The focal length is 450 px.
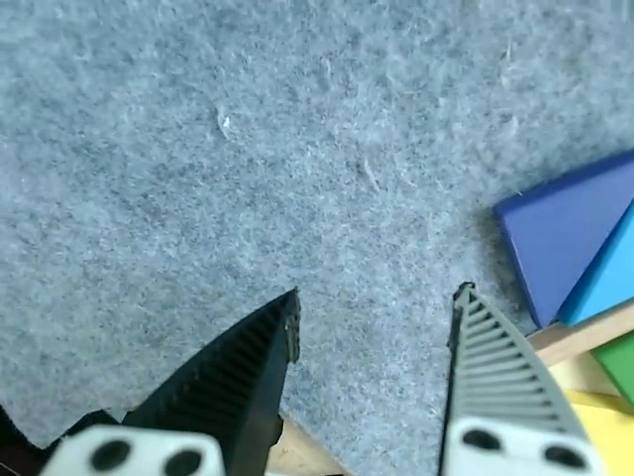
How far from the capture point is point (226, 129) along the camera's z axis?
5.26 inches

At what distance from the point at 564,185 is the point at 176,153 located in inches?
4.60

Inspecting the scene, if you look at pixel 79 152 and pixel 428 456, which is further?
pixel 428 456

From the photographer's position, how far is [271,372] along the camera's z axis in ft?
0.354

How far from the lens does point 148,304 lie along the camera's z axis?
0.160m

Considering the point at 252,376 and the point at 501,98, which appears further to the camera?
the point at 501,98

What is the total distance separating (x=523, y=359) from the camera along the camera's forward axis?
0.094m

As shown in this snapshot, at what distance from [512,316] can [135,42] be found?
15.0cm

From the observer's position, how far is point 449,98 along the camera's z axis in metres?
0.130

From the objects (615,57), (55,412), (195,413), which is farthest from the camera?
(55,412)

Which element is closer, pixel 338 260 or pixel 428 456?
pixel 338 260

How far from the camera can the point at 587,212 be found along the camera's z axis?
133mm

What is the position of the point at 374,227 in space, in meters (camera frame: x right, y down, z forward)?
(0.019, -0.004, 0.147)

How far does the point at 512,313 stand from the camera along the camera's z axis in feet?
0.524

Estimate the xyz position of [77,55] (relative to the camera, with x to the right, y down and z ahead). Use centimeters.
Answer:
(-6.8, -5.2, 12.7)

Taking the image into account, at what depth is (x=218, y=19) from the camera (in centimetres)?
12.3

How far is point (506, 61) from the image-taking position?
0.411 ft

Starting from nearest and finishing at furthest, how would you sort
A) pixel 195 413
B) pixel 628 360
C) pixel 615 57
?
pixel 195 413, pixel 615 57, pixel 628 360

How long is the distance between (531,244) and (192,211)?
0.107 meters

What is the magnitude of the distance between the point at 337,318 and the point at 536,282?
0.067m

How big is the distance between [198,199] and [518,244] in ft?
0.333

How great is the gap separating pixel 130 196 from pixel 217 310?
0.049 metres

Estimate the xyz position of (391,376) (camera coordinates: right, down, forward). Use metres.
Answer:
(0.029, 0.052, 0.171)
